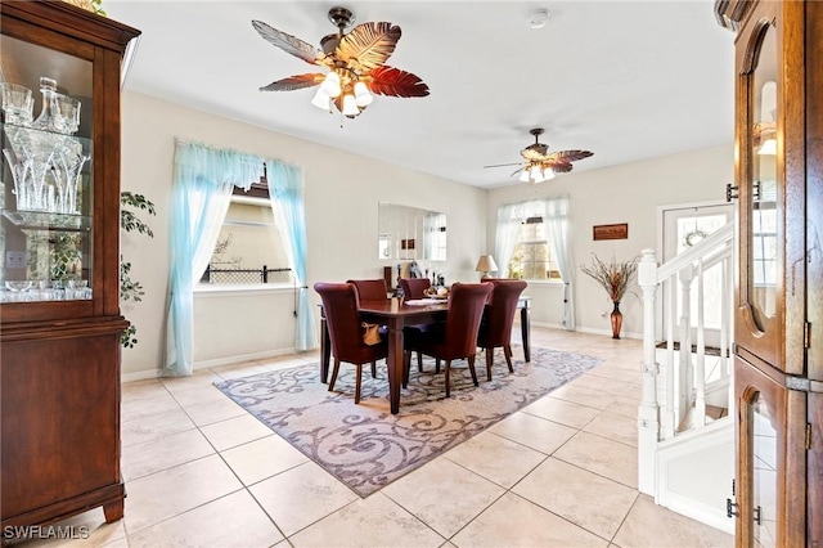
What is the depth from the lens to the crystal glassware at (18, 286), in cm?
142.8
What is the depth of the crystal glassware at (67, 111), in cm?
150.7
